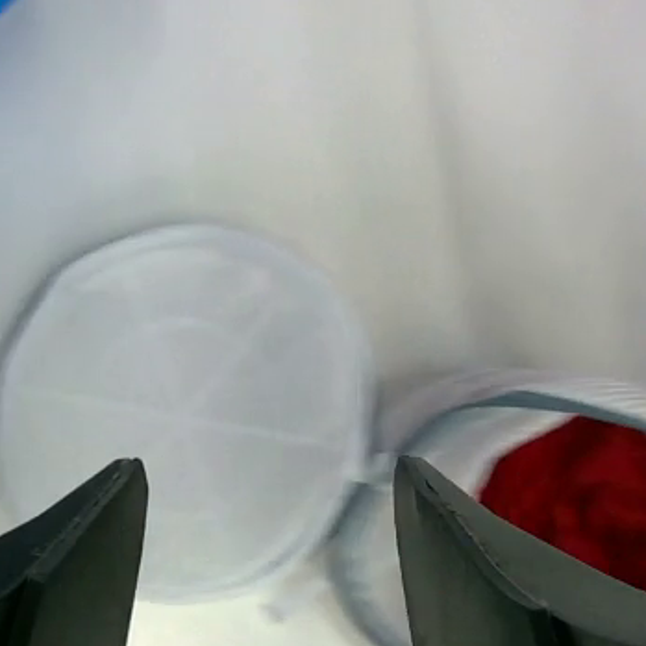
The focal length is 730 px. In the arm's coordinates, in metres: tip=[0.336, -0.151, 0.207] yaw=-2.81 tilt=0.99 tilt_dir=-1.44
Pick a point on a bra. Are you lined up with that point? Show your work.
Bra: pixel (596, 504)
Where the gripper would land if lowered straight down: (153, 462)
Gap right in the image ≈ 0.190 m
Gap up in the image ≈ -0.020 m
Image right, in the arm's axes = (cos(yaw), sin(yaw)) = (cos(-2.81), sin(-2.81)) = (-0.946, -0.326)
Image up, in the arm's axes = (-sin(yaw), cos(yaw)) = (0.326, -0.946)
Move = gap right · image right + gap up · image up = 0.190 · (-0.946, -0.326) + (-0.020) · (0.326, -0.946) = (-0.186, -0.043) m
New position = tip + move = (0.336, -0.151) + (-0.186, -0.043) = (0.150, -0.194) m
Length of the move = √((-0.186)² + (-0.043)²) = 0.191 m
Lined up (within 0.02 m)? 0.191 ≥ 0.02, so no
